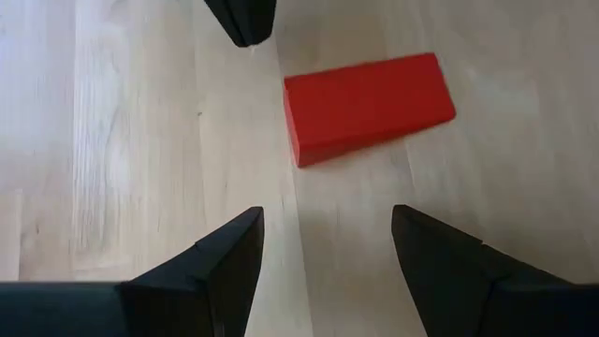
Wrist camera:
Centering the tool tip on the red block calls for a sideways translation of 0.5 inches to the right.
The forward distance from the fingertips along the tool axis to the red block is 0.7 inches.
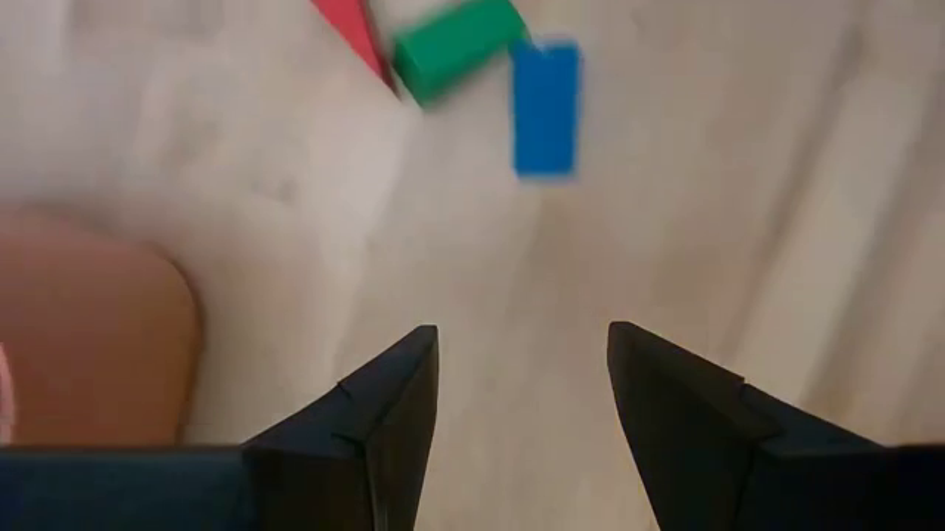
Centering the tool tip on the blue block at 545,106 calls for a sideways translation of 0.9 inches to the right.
The forward distance from the fingertips along the tool axis to the green block at 459,43 is 5.7 inches.
